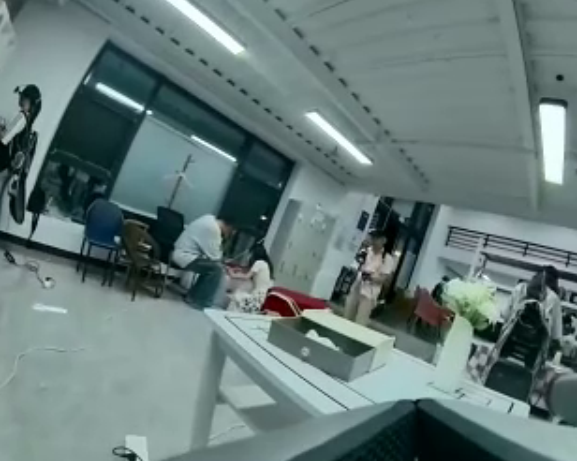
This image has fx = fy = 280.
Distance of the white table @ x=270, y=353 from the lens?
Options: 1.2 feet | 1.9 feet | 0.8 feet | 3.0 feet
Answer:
1.9 feet
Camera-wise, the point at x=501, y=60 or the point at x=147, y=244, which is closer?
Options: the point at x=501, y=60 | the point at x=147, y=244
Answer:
the point at x=501, y=60
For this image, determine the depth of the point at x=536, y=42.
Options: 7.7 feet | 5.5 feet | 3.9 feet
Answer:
3.9 feet
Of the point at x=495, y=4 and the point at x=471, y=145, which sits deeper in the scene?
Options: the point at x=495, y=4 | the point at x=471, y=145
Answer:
the point at x=471, y=145
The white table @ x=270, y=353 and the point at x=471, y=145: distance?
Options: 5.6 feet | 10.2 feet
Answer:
10.2 feet
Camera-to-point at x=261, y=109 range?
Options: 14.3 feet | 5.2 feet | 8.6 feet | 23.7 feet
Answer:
14.3 feet
